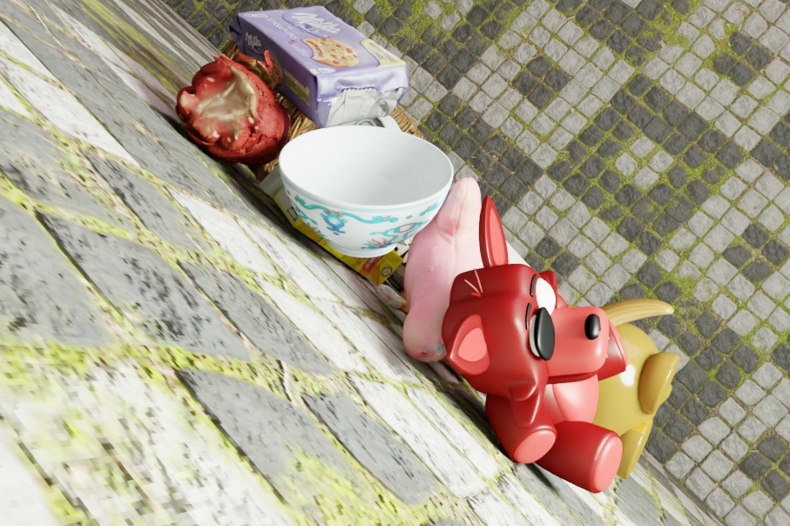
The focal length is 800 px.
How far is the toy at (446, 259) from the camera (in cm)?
70.5
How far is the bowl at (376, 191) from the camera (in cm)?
68.1
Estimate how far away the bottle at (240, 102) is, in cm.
70.4
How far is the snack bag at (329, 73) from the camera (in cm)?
75.4
